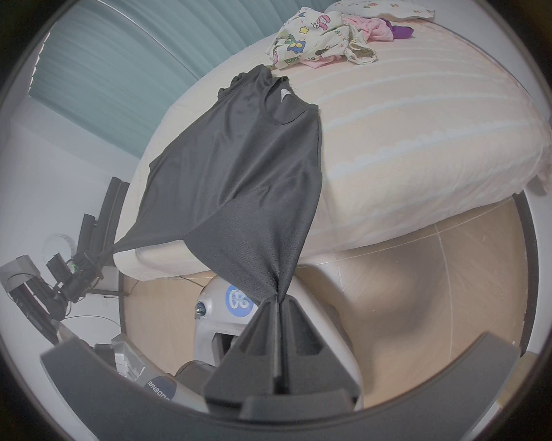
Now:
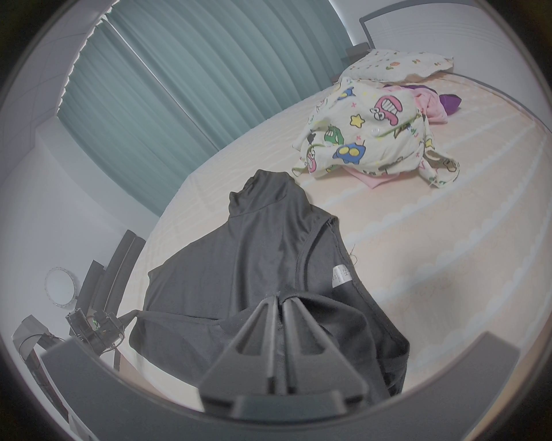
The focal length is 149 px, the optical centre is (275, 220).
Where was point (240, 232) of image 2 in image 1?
[225, 105]
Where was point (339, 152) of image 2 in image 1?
[290, 46]
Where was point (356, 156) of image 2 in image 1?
[301, 47]
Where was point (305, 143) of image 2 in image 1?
[272, 47]
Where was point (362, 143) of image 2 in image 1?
[304, 39]
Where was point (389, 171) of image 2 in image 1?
[323, 56]
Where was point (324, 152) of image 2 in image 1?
[282, 48]
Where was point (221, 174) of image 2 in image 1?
[206, 89]
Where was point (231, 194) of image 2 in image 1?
[218, 90]
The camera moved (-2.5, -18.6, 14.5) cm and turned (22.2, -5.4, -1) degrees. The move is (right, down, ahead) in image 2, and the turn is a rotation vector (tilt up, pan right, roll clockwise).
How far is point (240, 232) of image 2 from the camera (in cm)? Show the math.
Same point in image 1: (225, 105)
Lens distortion: too large to triangulate
Estimated depth ~ 28.6 cm
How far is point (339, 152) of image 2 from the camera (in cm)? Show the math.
Same point in image 1: (290, 46)
Lens distortion: too large to triangulate
Estimated depth ~ 18.9 cm
